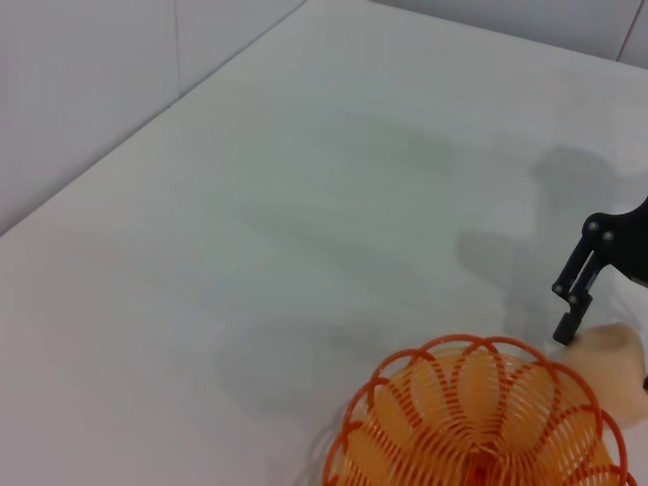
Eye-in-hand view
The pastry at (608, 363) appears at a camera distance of 0.357 m.
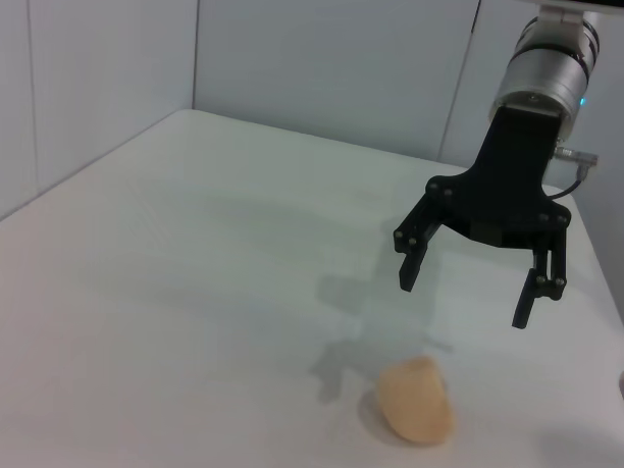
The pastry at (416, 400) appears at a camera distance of 0.415 m.
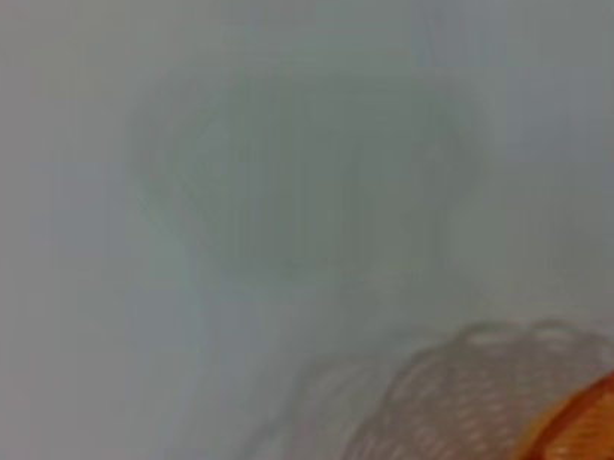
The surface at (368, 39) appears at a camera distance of 0.266 m.
